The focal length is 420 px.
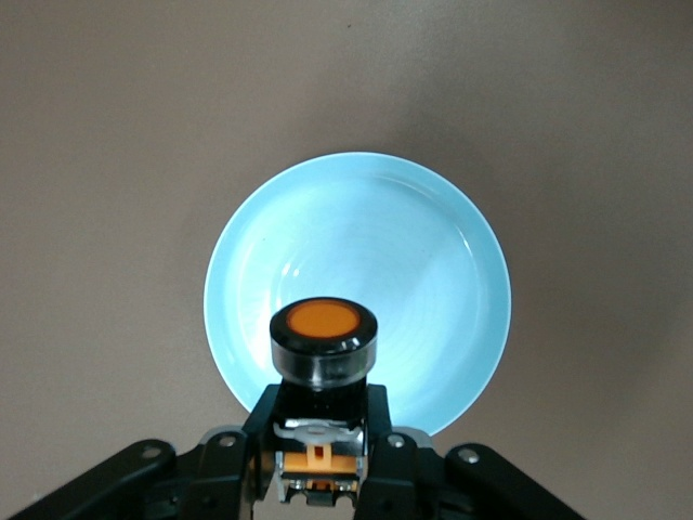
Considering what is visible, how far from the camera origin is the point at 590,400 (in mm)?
280

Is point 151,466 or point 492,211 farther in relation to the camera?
point 492,211

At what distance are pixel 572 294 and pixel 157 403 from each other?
0.281 meters

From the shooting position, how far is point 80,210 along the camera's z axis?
10.25 inches

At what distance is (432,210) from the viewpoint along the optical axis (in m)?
0.259

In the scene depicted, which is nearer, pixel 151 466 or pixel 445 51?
pixel 151 466

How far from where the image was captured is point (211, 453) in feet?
0.363

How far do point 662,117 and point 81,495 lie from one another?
340 mm

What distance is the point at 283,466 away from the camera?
13.7cm

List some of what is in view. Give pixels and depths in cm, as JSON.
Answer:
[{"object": "switch", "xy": [322, 326], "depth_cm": 13.3}, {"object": "plate", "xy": [356, 222], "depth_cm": 26.2}]

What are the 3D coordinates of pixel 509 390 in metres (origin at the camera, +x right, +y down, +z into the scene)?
(0.106, 0.084, 0.278)

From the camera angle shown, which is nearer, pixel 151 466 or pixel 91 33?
pixel 151 466

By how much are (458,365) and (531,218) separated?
0.105 m

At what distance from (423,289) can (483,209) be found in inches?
2.50

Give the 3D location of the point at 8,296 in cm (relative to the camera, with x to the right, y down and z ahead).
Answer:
(-21.7, 2.0, 26.4)

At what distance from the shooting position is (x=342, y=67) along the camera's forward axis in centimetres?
25.5

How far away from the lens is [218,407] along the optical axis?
10.83 inches

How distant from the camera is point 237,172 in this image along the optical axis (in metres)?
0.260
